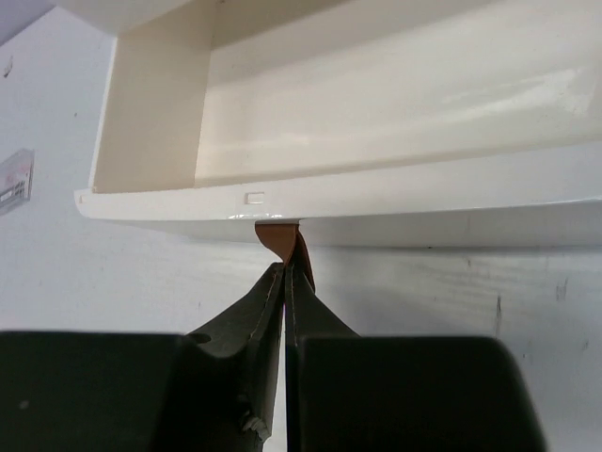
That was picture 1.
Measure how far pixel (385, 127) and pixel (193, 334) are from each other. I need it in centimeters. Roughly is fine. 15
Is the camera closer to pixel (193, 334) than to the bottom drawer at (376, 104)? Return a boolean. True
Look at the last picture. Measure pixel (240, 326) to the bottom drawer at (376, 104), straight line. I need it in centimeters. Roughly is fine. 15
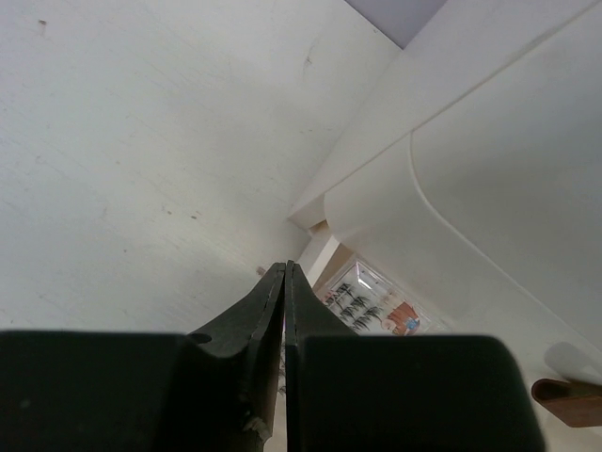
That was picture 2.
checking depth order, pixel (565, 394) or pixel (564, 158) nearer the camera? pixel (564, 158)
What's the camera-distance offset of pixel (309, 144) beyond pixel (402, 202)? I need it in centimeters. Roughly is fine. 15
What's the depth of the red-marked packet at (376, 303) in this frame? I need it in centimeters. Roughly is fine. 18
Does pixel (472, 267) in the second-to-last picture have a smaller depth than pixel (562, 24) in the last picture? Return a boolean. False
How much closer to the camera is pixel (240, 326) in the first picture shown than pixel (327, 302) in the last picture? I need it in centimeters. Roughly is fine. 10
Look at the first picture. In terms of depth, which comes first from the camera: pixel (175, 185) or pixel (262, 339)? pixel (262, 339)
